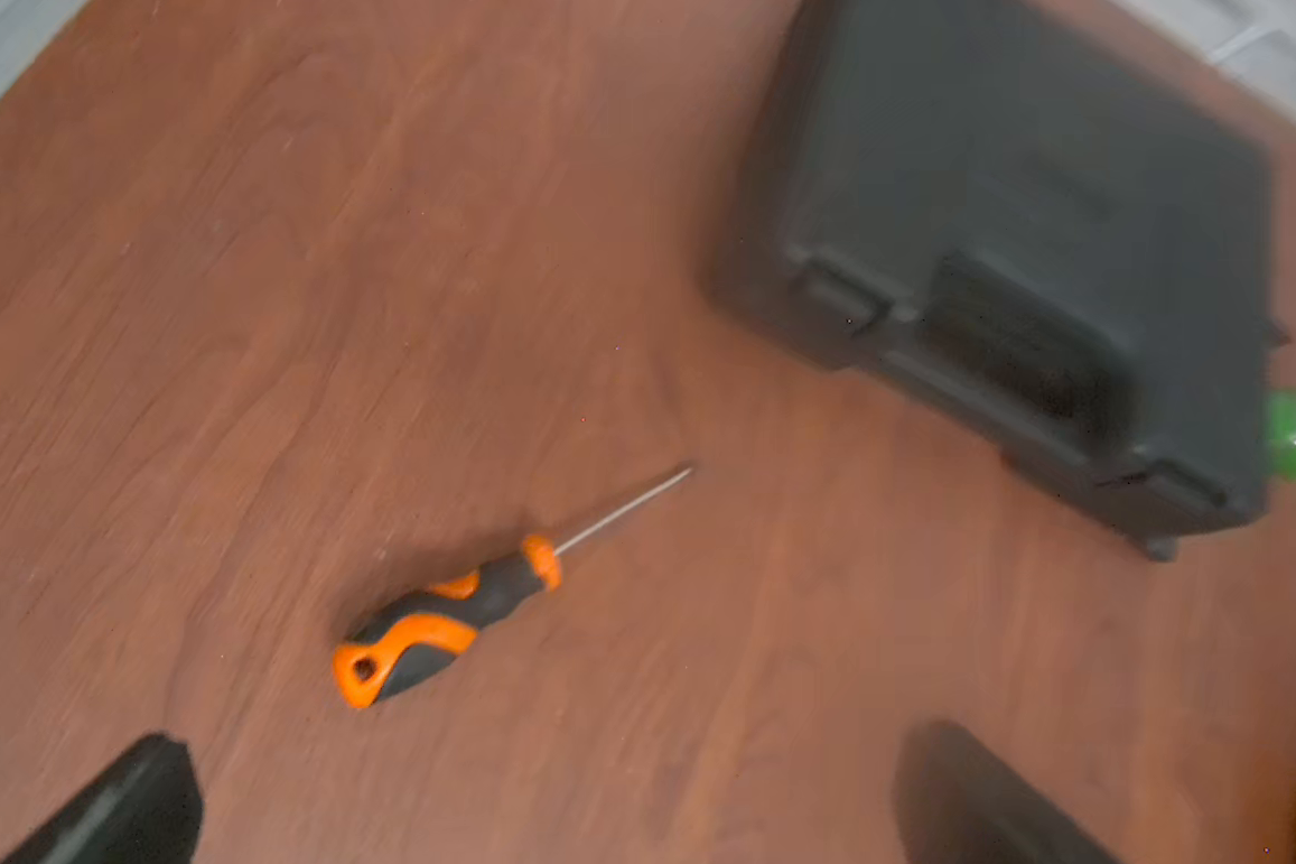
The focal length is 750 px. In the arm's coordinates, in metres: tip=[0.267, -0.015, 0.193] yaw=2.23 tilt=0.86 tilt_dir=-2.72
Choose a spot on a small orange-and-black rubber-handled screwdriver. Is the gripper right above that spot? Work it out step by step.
Small orange-and-black rubber-handled screwdriver: pixel (419, 633)
Where the gripper would land: (421, 675)
Offset right in the image ≈ -0.001 m
Offset up in the image ≈ 0.012 m
Image right, in the arm's axes = (cos(yaw), sin(yaw)) = (cos(2.23), sin(2.23)) = (-0.612, 0.790)
Image up, in the arm's axes = (-sin(yaw), cos(yaw)) = (-0.790, -0.612)
Move = offset right × image right + offset up × image up = -0.001 × (-0.612, 0.790) + 0.012 × (-0.790, -0.612) = (-0.009, -0.008) m
New position = tip + move = (0.267, -0.015) + (-0.009, -0.008) = (0.258, -0.023) m
Length of the move = √((-0.009)² + (-0.008)²) = 0.012 m
Lined up (within 0.02 m)? 0.012 < 0.02, so yes
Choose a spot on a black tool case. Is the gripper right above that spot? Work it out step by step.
Black tool case: pixel (1001, 223)
Where the gripper would land: (421, 675)
Offset right in the image ≈ 0.217 m
Offset up in the image ≈ 0.156 m
Image right, in the arm's axes = (cos(yaw), sin(yaw)) = (cos(2.23), sin(2.23)) = (-0.612, 0.790)
Image up, in the arm's axes = (-sin(yaw), cos(yaw)) = (-0.790, -0.612)
Move = offset right × image right + offset up × image up = 0.217 × (-0.612, 0.790) + 0.156 × (-0.790, -0.612) = (-0.256, 0.076) m
New position = tip + move = (0.267, -0.015) + (-0.256, 0.076) = (0.011, 0.061) m
Length of the move = √((-0.256)² + 0.076²) = 0.267 m
Lined up (within 0.02 m)? 0.267 ≥ 0.02, so no
